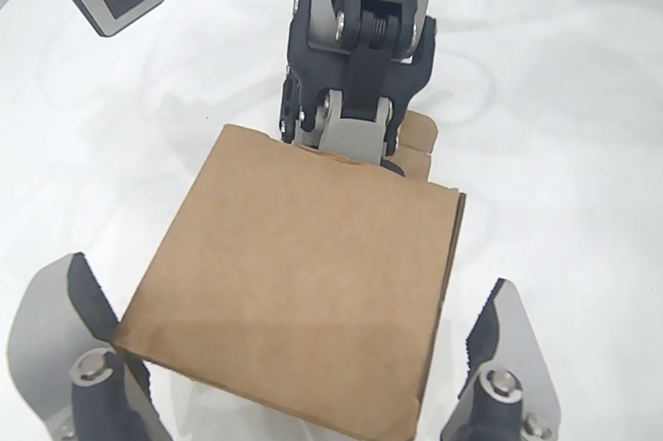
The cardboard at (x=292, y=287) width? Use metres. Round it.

Something like 0.08 m.

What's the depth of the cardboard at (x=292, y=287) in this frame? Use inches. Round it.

It's about 4 in away.

